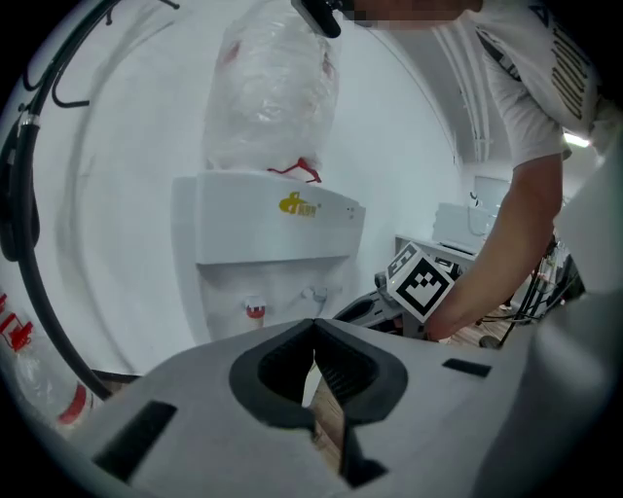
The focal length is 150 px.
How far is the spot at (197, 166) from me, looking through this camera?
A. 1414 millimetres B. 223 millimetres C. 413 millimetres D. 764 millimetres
B
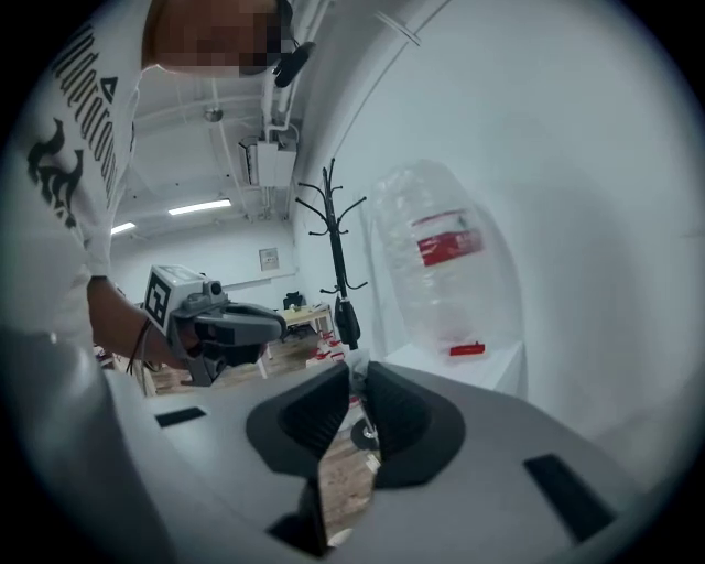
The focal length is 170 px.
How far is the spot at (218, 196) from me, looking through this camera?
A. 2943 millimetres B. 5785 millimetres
A
